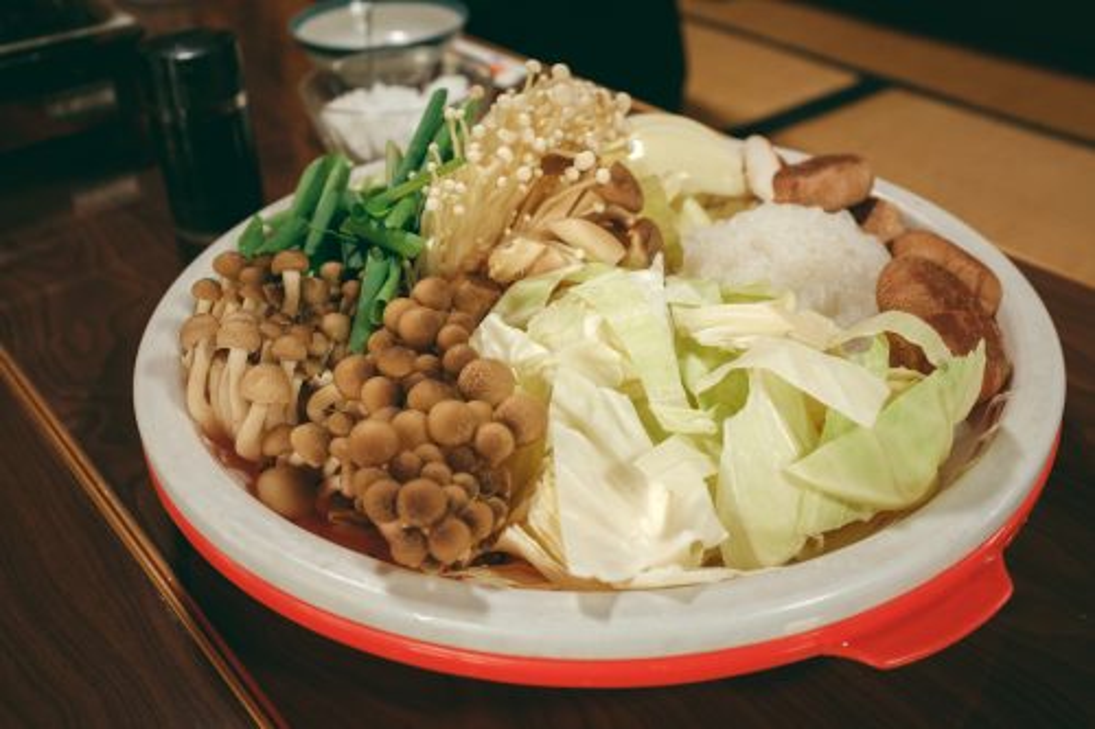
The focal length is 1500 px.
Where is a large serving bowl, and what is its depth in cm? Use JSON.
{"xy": [634, 629], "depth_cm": 46.8}
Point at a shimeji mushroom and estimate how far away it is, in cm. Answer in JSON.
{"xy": [200, 368], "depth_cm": 56.7}
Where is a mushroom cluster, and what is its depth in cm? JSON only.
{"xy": [362, 403], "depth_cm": 52.7}
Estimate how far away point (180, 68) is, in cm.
75.0
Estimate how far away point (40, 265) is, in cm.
79.7
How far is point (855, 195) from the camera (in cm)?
69.6
